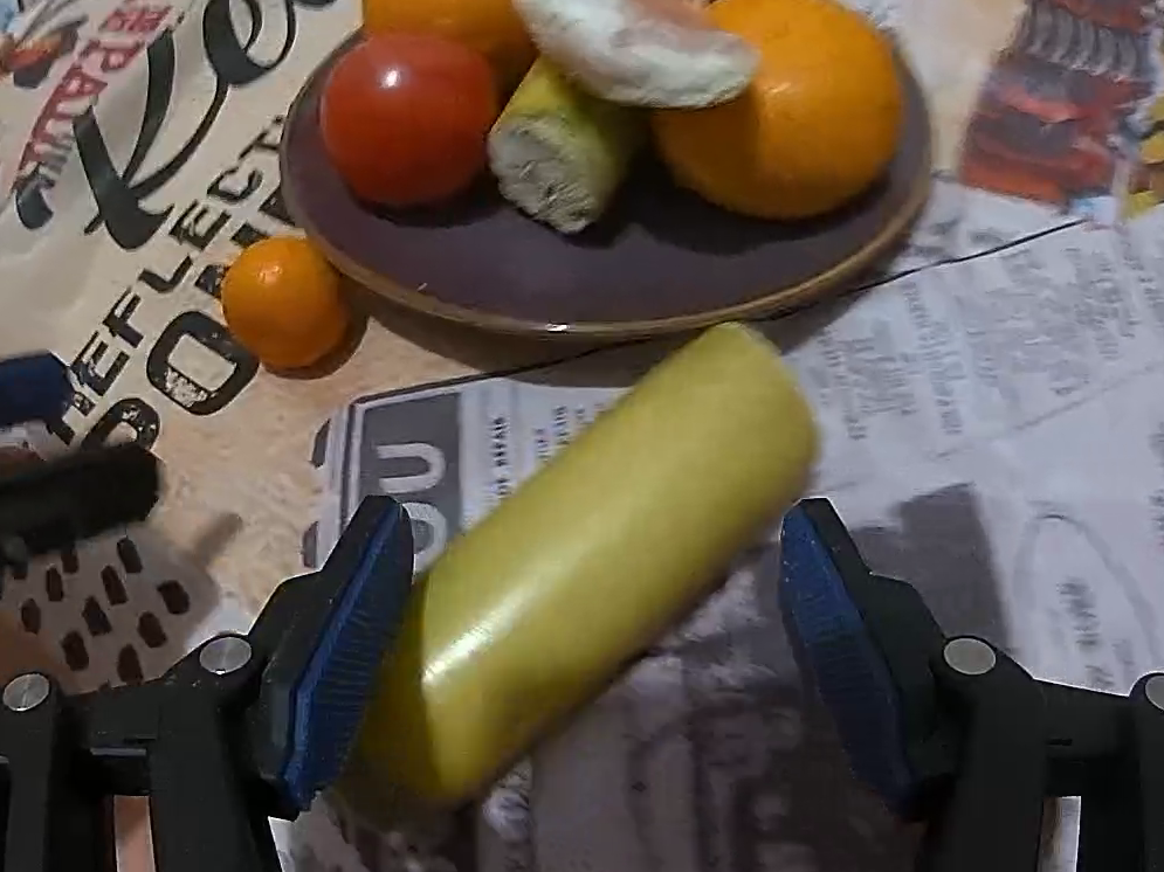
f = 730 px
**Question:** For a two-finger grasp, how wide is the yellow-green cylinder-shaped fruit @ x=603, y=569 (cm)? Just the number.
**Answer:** 3.6

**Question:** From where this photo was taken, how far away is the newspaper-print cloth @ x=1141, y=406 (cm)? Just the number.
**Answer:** 14.0

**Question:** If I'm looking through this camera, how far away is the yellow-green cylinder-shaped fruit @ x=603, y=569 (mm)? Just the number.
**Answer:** 113

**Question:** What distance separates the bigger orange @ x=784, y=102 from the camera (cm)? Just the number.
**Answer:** 15.0

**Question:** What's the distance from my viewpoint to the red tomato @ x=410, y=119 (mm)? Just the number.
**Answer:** 163

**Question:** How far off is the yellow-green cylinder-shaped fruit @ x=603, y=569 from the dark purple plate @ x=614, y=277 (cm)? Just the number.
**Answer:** 7.8

